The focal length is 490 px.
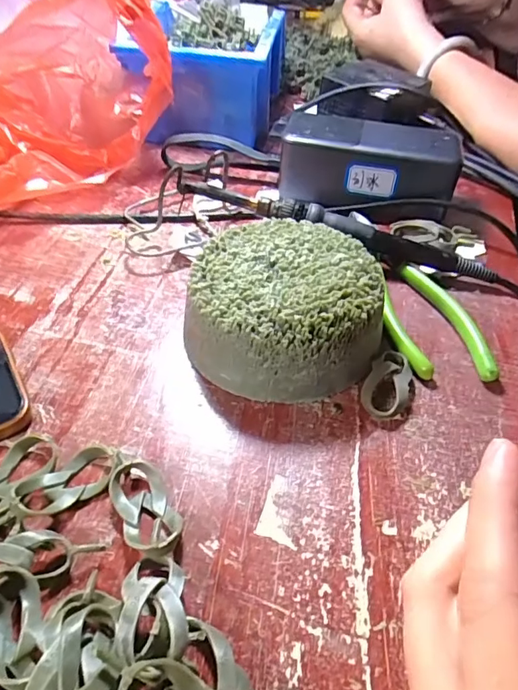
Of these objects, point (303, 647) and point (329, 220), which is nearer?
point (303, 647)

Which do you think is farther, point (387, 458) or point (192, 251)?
point (192, 251)

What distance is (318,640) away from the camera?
0.173 meters

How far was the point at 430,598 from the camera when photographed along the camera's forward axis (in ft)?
0.383

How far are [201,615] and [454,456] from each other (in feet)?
0.441

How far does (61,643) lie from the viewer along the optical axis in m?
0.151

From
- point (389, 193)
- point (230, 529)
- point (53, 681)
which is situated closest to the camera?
point (53, 681)

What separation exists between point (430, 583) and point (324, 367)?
130 mm

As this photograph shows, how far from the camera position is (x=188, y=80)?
39.7 centimetres

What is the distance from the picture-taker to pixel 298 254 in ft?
0.856

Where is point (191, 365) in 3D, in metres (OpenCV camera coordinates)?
(-0.036, 0.011, 0.265)

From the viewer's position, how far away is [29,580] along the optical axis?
0.580 ft

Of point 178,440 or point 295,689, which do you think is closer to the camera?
point 295,689

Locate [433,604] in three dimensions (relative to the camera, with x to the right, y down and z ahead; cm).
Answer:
(4.3, 6.4, 11.6)

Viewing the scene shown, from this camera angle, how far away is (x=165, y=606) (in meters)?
0.166

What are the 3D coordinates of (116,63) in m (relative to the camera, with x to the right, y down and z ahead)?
(-0.115, -0.229, 0.409)

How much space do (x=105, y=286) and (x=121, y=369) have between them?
72 millimetres

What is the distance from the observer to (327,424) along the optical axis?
0.240 m

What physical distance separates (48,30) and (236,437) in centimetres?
34.7

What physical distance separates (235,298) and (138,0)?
231mm

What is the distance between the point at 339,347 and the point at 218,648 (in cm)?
13.6

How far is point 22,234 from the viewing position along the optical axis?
0.344 metres

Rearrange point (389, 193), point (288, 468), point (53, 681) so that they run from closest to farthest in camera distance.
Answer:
point (53, 681)
point (288, 468)
point (389, 193)
